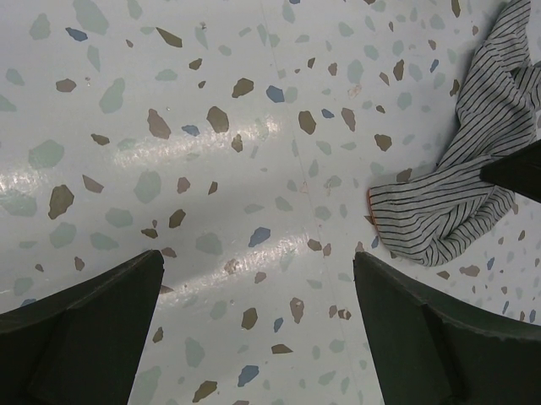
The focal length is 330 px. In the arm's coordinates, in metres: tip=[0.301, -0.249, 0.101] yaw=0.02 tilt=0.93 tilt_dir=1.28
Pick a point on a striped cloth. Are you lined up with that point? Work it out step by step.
Striped cloth: pixel (431, 217)
Spot straight below the gripper: (214, 242)
Error right in the image ~ 0.181 m
Error up in the image ~ 0.018 m
Image right, in the arm's axes = (cos(yaw), sin(yaw)) = (cos(0.02), sin(0.02)) = (1.000, 0.020)
Image up, in the arm's axes = (-sin(yaw), cos(yaw)) = (-0.020, 1.000)
Move = error right * image right + error up * image up = 0.181 * (1.000, 0.020) + 0.018 * (-0.020, 1.000) = (0.181, 0.022) m
Goal = tip + move = (0.301, -0.249) + (0.181, 0.022) = (0.482, -0.227) m
Distance to move = sqrt(0.181**2 + 0.022**2) = 0.182 m
Lined up (within 0.02 m)? 0.182 >= 0.02, so no
